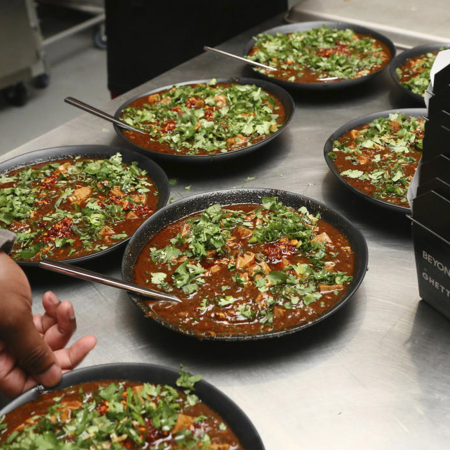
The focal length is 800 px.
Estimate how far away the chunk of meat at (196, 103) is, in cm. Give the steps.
Edges: (185, 102), (205, 105)
True size parallel to the image plane: about 2.8 cm
Apparent size = sqrt((205 - 185)^2 + (105 - 102)^2) = 20 px
Depth = focal length * true size / apparent size = 800 * 2.8 / 20 = 112.0 cm
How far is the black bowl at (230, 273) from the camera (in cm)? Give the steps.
Edges: (121, 264), (368, 264)
True size parallel to the image plane: about 25.7 cm
Apparent size = 368 - 121 = 247 px
Depth = focal length * true size / apparent size = 800 * 25.7 / 247 = 83.2 cm
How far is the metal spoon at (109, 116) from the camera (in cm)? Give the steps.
Edges: (65, 97), (146, 134)
True size parallel to the image plane: about 11.4 cm
Apparent size = sqrt((146 - 65)^2 + (134 - 97)^2) = 89 px
Depth = focal length * true size / apparent size = 800 * 11.4 / 89 = 102.5 cm
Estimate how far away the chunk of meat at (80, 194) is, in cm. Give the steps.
Edges: (72, 202), (88, 186)
True size parallel to the image plane: about 2.7 cm
Apparent size = sqrt((88 - 72)^2 + (202 - 186)^2) = 23 px
Depth = focal length * true size / apparent size = 800 * 2.7 / 23 = 93.9 cm
